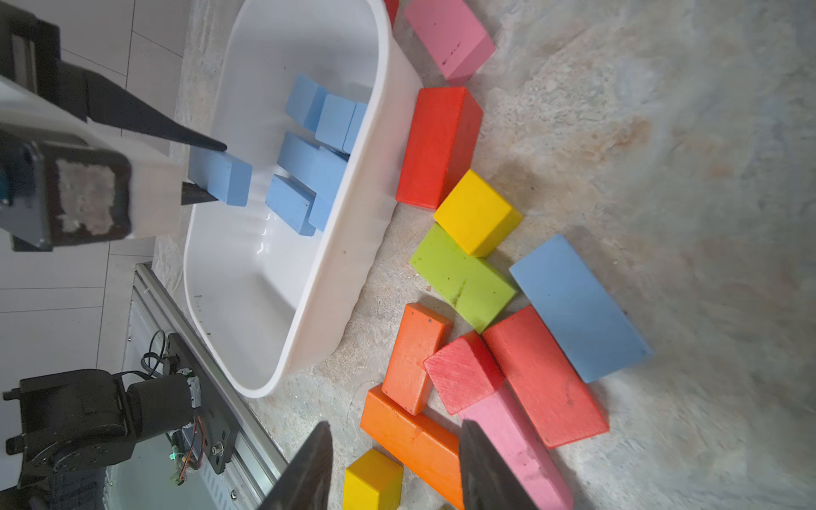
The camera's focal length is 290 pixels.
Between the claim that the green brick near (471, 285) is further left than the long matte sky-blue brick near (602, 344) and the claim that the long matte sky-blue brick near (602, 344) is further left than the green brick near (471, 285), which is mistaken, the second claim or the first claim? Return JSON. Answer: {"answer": "the second claim"}
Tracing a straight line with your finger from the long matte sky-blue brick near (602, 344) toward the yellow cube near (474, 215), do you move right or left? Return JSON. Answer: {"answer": "left"}
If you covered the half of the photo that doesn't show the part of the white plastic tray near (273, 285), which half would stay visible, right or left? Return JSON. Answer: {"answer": "left"}
